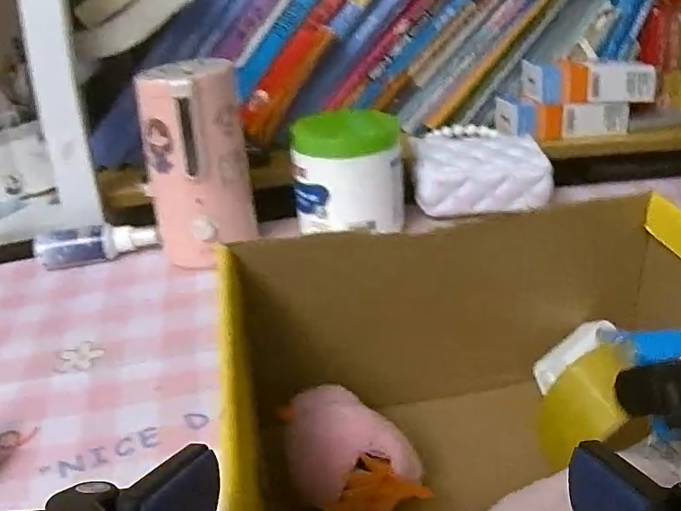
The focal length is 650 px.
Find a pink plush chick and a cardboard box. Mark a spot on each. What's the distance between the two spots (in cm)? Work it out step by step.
Pink plush chick: pixel (333, 427), depth ~ 28.6 cm
Cardboard box: pixel (435, 325), depth ~ 34.5 cm
Offset across the image ~ 6.5 cm
Depth offset = 34.5 - 28.6 = 5.9 cm
Straight-line distance = sqrt(offset across the image**2 + depth offset**2) = sqrt(6.5**2 + 5.9**2) = 8.8 cm
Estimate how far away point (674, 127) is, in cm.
70.6
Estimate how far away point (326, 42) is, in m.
0.60
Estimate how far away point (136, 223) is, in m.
0.58
